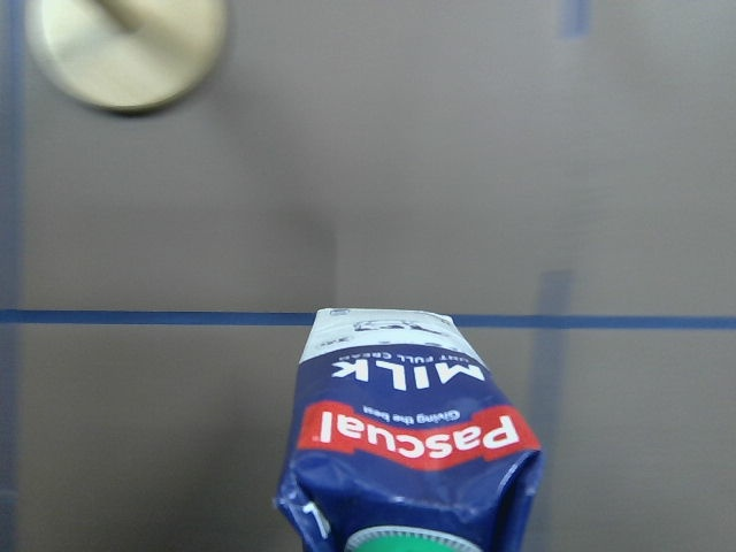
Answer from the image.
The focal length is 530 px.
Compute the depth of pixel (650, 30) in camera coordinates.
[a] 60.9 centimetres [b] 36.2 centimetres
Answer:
b
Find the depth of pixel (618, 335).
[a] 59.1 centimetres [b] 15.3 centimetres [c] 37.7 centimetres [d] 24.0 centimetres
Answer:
c
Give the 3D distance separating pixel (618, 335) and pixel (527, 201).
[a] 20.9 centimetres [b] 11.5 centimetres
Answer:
b
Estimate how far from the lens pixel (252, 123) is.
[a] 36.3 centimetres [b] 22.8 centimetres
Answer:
a
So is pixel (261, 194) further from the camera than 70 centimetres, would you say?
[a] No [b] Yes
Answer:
a
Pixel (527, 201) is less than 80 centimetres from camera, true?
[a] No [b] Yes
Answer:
b
